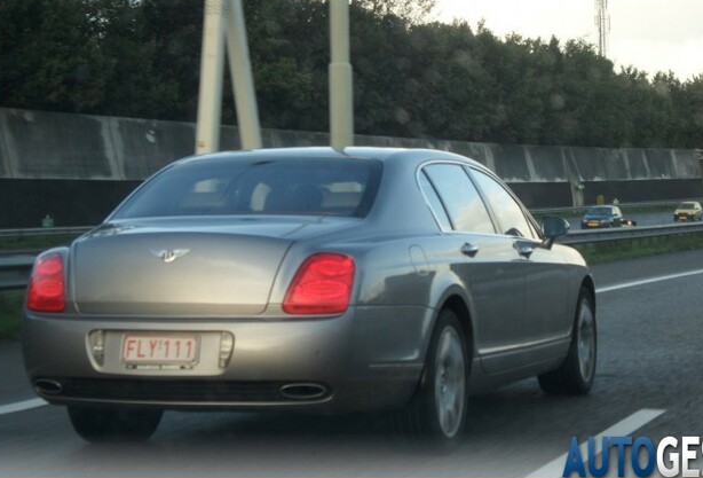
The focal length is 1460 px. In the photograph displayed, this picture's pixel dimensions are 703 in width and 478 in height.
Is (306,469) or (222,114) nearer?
(306,469)

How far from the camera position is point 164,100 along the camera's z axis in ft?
227

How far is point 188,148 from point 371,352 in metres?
51.5

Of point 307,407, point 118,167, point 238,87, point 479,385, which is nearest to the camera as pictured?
point 307,407

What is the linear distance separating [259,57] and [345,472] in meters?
73.3

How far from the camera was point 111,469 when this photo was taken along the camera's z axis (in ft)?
21.4

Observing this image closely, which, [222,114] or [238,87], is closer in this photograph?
[238,87]

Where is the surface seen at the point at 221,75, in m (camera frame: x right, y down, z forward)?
(-1.78, -2.24, 19.91)

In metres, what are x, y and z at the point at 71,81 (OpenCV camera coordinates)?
(-11.54, -6.47, 60.12)

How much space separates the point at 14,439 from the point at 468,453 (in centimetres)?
233

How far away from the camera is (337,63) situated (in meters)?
17.9

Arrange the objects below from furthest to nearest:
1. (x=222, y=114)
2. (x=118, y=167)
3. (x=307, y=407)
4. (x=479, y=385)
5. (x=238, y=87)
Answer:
(x=222, y=114), (x=118, y=167), (x=238, y=87), (x=479, y=385), (x=307, y=407)

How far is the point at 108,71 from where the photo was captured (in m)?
62.3

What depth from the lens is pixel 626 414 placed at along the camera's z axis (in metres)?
8.36

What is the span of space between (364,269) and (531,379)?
13.5 feet

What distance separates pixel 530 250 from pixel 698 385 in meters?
1.87

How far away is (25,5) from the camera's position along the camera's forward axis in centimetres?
6006

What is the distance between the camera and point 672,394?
918 cm

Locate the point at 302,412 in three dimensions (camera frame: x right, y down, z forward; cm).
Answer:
(-21, 76, 638)

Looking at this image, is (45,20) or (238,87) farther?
(45,20)

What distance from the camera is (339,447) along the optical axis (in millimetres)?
7079

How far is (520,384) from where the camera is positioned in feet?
33.1

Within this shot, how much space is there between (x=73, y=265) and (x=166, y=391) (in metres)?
0.81
